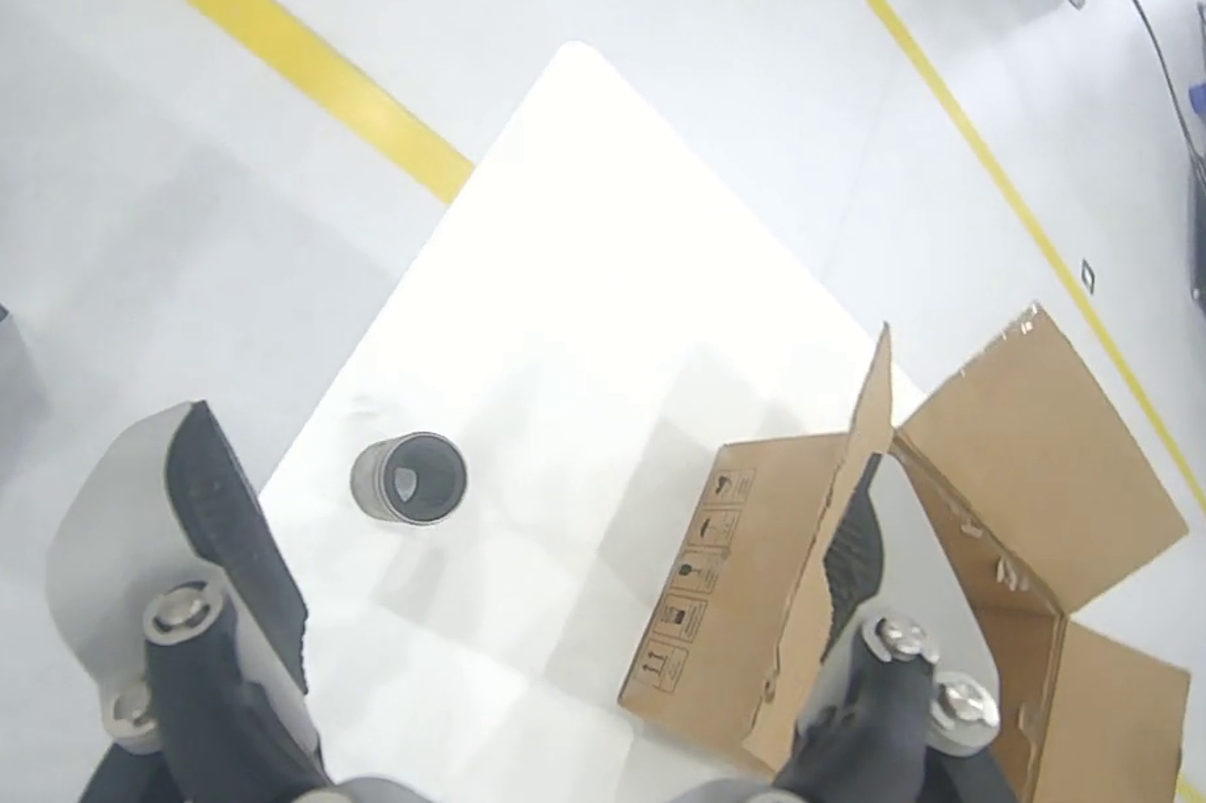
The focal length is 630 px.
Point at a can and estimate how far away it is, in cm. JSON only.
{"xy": [411, 480], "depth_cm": 34.4}
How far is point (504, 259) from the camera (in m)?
0.462
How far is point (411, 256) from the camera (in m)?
1.053
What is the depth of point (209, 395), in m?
0.882
